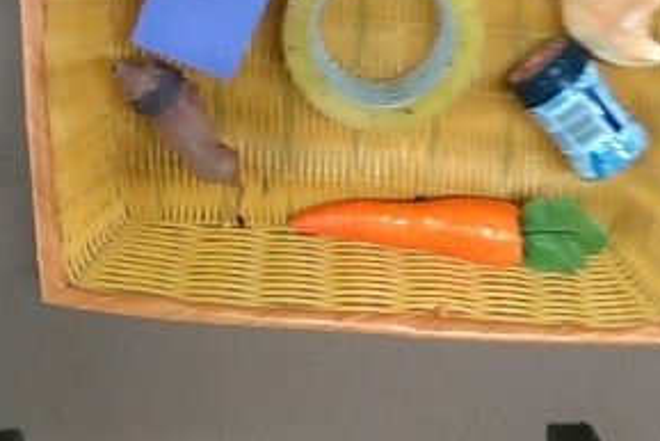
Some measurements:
- The tape at (366,103) is smaller than the yellow woven tray at (138,241) in real life: false or true?
- True.
- If I flick the yellow woven tray at (138,241) sideways toward whichever left-or-right border of the image is farthest, does it go right or left?
- Right.
- To slide the tape at (366,103) horizontally in the image until it touches the small jar at (558,85), which way does the tape at (366,103) move, left or right?
- Right.
- Which should you avoid if you want the larger object, the yellow woven tray at (138,241) or the small jar at (558,85)?
- The small jar.
- Along the image's horizontal, which way should someone push the tape at (366,103) to move it toward the small jar at (558,85), right or left?
- Right.
